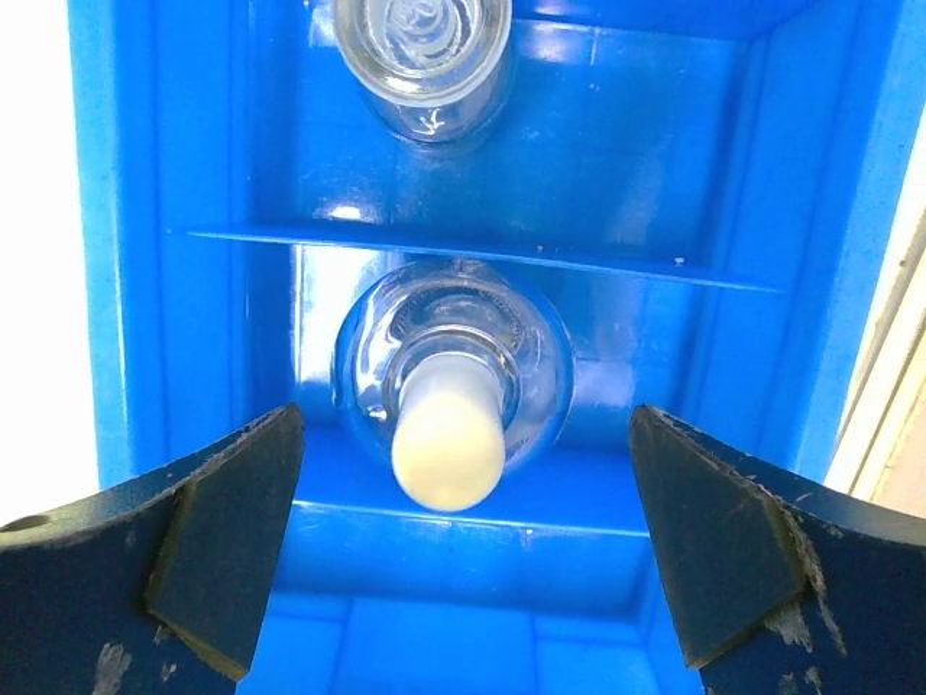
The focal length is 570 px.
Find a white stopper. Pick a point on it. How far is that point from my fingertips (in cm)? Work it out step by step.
Where the fingertips would meet: at (465, 415), depth ≈ 14.9 cm
White stopper: at (449, 445), depth ≈ 12.8 cm
Ahead = object depth - fingertip depth = 12.8 - 14.9 = -2.1 cm
Right of the fingertips ≈ -0.3 cm
Down from the fingertips ≈ 0.4 cm
Distance = √(ahead² + right² + down²) = √((-2.1)² + (-0.3)² + 0.4²) = 2.2 cm
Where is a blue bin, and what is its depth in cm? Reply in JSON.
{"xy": [686, 173], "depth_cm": 20.9}
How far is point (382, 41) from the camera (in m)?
0.125
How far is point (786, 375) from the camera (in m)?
0.162
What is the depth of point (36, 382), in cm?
23.7
